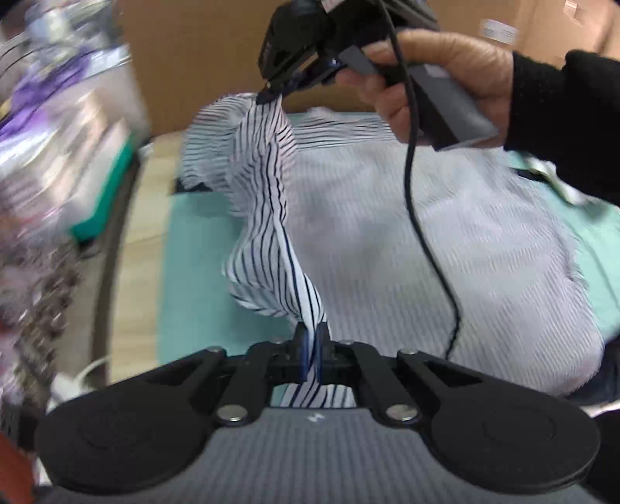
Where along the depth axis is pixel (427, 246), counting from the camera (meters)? 0.294 meters
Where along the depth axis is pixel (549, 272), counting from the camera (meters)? 0.293 meters
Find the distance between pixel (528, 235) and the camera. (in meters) 0.324 meters
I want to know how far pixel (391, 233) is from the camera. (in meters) 0.303 meters
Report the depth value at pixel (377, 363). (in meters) 0.087 meters
